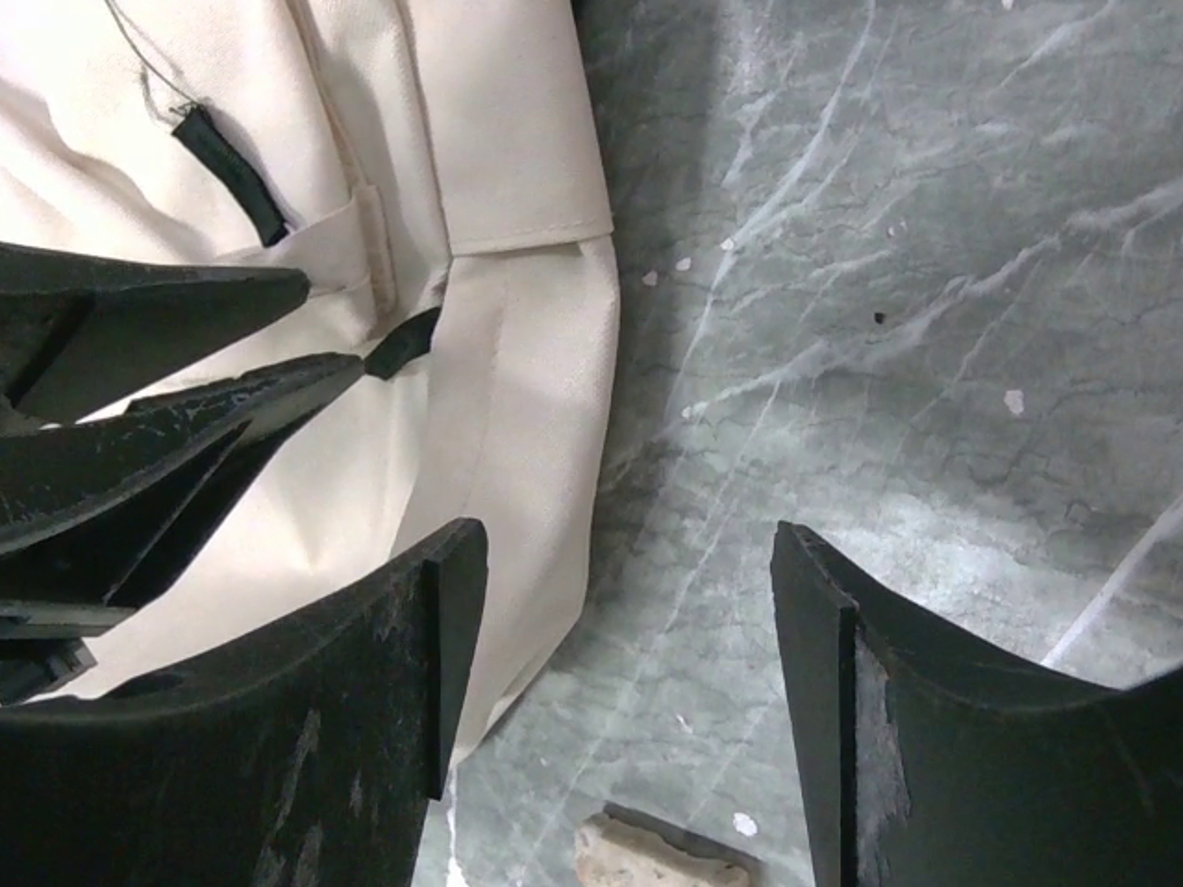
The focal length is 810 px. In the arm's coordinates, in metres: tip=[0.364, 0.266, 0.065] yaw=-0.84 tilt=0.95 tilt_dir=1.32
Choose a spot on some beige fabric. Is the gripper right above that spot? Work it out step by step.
Beige fabric: pixel (402, 110)
Where the gripper would land: (779, 495)
Error right in the image ~ -0.085 m
Error up in the image ~ 0.094 m
Image right, in the arm's axes = (cos(yaw), sin(yaw)) = (cos(-0.84), sin(-0.84)) = (0.667, -0.745)
Image up, in the arm's axes = (-sin(yaw), cos(yaw)) = (0.745, 0.667)
Move = error right * image right + error up * image up = -0.085 * (0.667, -0.745) + 0.094 * (0.745, 0.667) = (0.013, 0.126) m
New position = tip + move = (0.364, 0.266) + (0.013, 0.126) = (0.377, 0.392) m
Length of the move = sqrt(0.013**2 + 0.126**2) = 0.127 m
Lined up (within 0.02 m)? 0.127 >= 0.02, so no
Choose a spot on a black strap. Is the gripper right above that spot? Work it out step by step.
Black strap: pixel (197, 130)
Where the gripper would land: (779, 495)
Error right in the image ~ -0.148 m
Error up in the image ~ 0.095 m
Image right, in the arm's axes = (cos(yaw), sin(yaw)) = (cos(-0.84), sin(-0.84)) = (0.667, -0.745)
Image up, in the arm's axes = (-sin(yaw), cos(yaw)) = (0.745, 0.667)
Move = error right * image right + error up * image up = -0.148 * (0.667, -0.745) + 0.095 * (0.745, 0.667) = (-0.028, 0.174) m
New position = tip + move = (0.364, 0.266) + (-0.028, 0.174) = (0.336, 0.440) m
Length of the move = sqrt((-0.028)**2 + 0.174**2) = 0.176 m
Lined up (within 0.02 m)? 0.176 >= 0.02, so no
